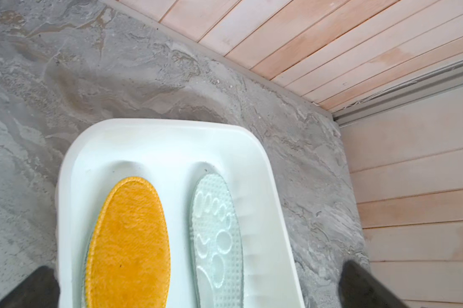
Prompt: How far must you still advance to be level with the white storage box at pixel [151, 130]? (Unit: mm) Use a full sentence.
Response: The along-axis distance from the fingertips to the white storage box at pixel [151, 130] works out to 166 millimeters.

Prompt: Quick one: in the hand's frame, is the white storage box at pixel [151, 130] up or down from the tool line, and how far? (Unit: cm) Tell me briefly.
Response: The gripper should go 4.2 centimeters down.

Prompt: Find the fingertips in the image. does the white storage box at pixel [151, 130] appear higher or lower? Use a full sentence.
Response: The white storage box at pixel [151, 130] is higher in the image.

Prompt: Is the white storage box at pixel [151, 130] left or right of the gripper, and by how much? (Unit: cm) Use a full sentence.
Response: The sideways correction needed to align the end effector with the white storage box at pixel [151, 130] is 4.4 centimeters left.

